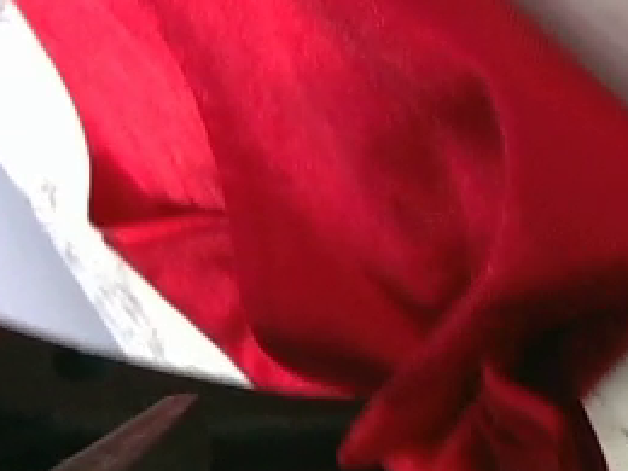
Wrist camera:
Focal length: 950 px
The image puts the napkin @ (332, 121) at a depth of 17.1 cm.
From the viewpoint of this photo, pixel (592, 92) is 11.1 cm away.
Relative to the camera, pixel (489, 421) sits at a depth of 14.2 cm.
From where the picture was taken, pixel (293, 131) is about 18.5 cm away.
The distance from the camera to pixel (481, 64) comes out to 11.6 cm.
